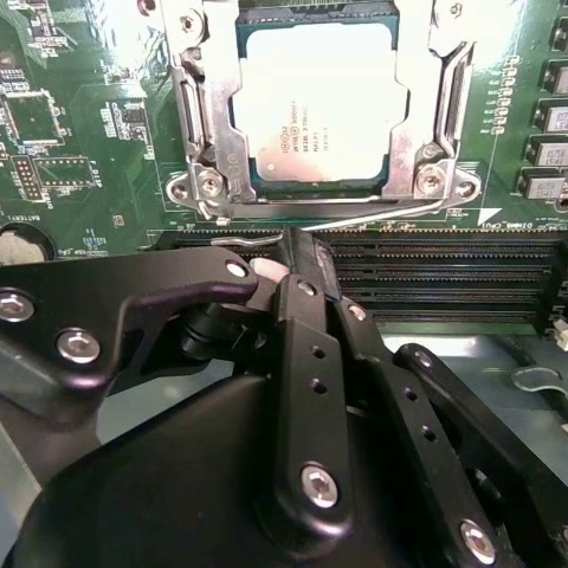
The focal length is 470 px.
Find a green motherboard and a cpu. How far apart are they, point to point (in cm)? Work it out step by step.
Green motherboard: at (47, 130), depth ~ 15.5 cm
Cpu: at (315, 105), depth ~ 13.4 cm
Gap across the image ~ 8.7 cm
Depth gap = 15.5 - 13.4 = 2.1 cm
Total distance = sqrt(gap across the image**2 + depth gap**2) = sqrt(8.7**2 + 2.1**2) = 8.9 cm
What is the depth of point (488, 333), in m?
0.18
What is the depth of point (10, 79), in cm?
14.7
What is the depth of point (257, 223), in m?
0.17
